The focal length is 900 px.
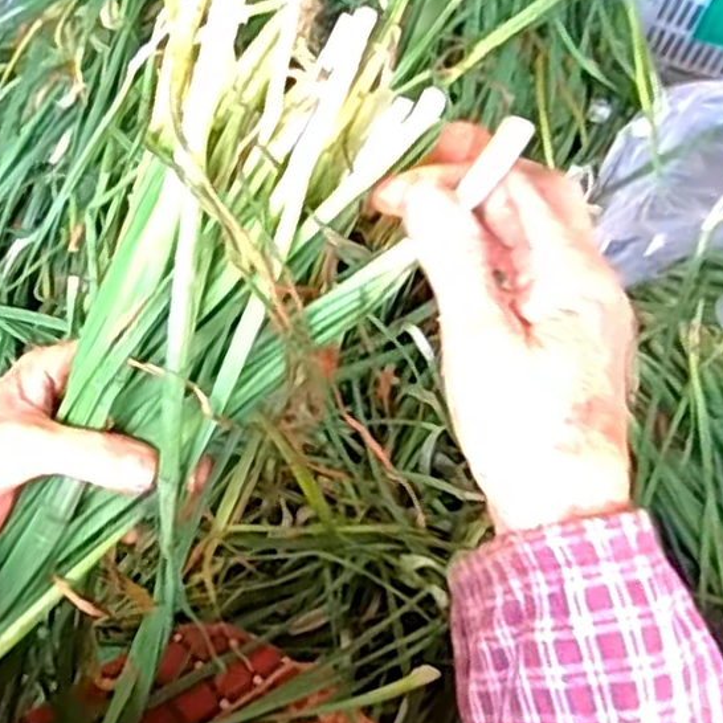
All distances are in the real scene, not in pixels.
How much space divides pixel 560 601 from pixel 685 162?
66.8 cm

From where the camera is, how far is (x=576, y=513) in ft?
0.898

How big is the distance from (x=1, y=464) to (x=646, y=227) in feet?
2.108

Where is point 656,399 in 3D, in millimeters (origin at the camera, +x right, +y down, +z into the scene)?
(235, 32, 798)

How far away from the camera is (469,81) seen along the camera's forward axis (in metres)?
0.654

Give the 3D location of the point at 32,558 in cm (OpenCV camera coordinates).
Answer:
(-14.4, 8.6, 37.2)

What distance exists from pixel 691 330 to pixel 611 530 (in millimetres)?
584

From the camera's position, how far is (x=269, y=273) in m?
0.315

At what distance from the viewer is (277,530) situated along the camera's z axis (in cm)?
68.2

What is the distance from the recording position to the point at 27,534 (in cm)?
37.4

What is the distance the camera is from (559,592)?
26.8 cm

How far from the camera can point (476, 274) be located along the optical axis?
29.7 centimetres

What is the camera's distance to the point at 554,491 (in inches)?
10.81

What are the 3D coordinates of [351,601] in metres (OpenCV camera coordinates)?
(-0.012, 0.184, 0.697)

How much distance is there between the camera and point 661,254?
85.9cm
